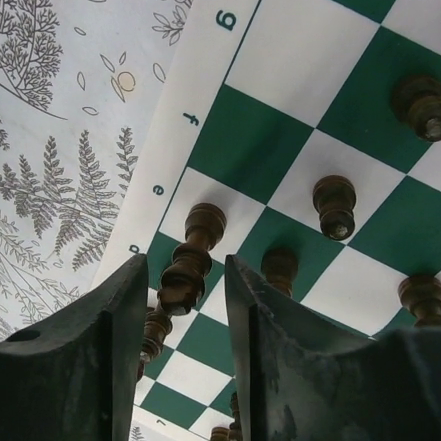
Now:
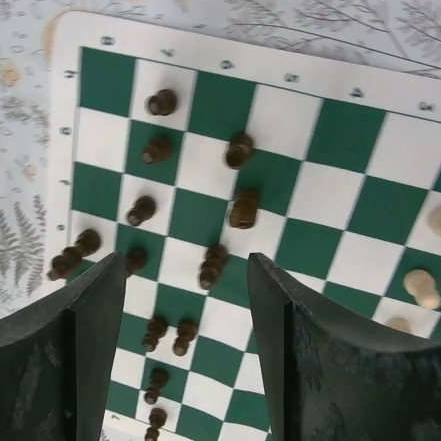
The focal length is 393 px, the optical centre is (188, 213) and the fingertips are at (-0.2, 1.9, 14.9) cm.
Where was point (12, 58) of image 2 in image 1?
out of view
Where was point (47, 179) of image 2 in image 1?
[154, 105]
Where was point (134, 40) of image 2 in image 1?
out of view
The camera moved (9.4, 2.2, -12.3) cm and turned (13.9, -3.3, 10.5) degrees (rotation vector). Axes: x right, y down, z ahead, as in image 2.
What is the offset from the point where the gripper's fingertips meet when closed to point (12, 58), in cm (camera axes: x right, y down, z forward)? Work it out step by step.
Same point in image 1: out of view, so can't triangulate
Depth ≈ 25.6 cm
Right of the camera ≈ -11.6 cm
Down from the camera ≈ -10.2 cm
Offset = (right, down, depth) − fingertips = (-11.6, -10.2, 25.6) − (-0.2, 1.9, 14.9) = (-11.4, -12.1, 10.7) cm
If I closed now, would that point be between the fingertips? no
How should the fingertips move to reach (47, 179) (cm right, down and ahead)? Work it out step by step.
Same point in image 1: (154, 105)
Lens distortion: small
Corrected for the turn = (154, 105) rotated by (-13.9, 3.3, -10.5) degrees = (168, 208)
Parallax in x = 168 − 47 = 121 px
Pixels from centre = 168 − 188 = -20 px
Depth = (focal length × move right − pixels from centre × move ahead) / parallax = (393 × 9.4 − (-20) × (-12.3)) / 121 = (3694.2 − 246) / 121 = 3448.2 / 121 = 28.5 cm
Right of the camera = (x − centre x) × depth / focal length = (47 − 188) × 28.5 / 393 = -10.2 cm
Down from the camera = (y − centre y) × depth / focal length = (179 − 213) × 28.5 / 393 = -2.5 cm
Offset = (right, down, depth) − fingertips = (-10.2, -2.5, 28.5) − (-0.2, 1.9, 14.9) = (-10.0, -4.4, 13.6) cm
If I closed now, would that point be between the fingertips? no
